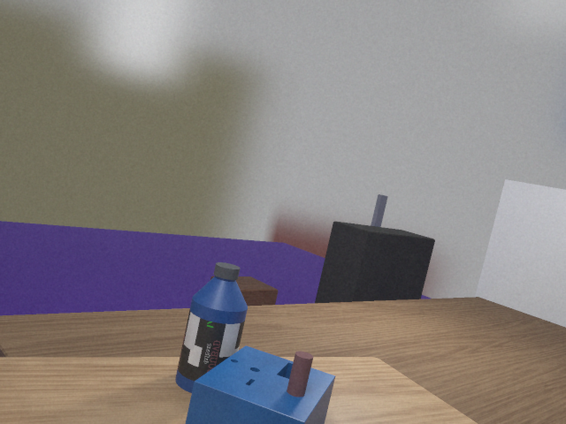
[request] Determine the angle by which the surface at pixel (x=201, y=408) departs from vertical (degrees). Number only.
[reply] 0
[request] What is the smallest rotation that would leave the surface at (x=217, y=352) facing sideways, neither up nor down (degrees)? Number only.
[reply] 0
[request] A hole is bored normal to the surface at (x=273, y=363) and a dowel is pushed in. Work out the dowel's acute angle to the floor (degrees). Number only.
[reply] 90
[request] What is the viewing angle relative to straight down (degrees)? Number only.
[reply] 85
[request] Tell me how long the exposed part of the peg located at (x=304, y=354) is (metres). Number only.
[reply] 0.041
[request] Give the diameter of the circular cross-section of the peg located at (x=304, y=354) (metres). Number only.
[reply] 0.019
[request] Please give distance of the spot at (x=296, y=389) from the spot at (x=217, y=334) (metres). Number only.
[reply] 0.128
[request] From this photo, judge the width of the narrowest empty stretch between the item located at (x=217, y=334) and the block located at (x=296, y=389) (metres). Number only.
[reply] 0.007
